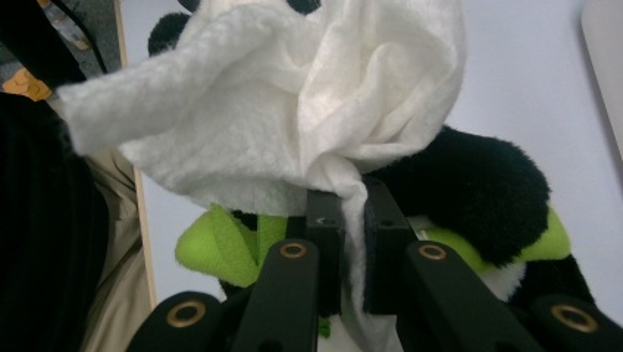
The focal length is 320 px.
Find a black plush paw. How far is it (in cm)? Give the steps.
Position in the image: (470, 182)
Opposite edges: (444, 226), (494, 138)
Size in the image = √((494 − 444)² + (226 − 138)²) = 101 px
True size ≈ 3.1 cm
Distance = focal length × true size ÷ size in the image = 320 × 3.1 ÷ 101 = 9.8 cm
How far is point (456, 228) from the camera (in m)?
0.092
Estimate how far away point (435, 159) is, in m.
0.097
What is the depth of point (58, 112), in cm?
34.7
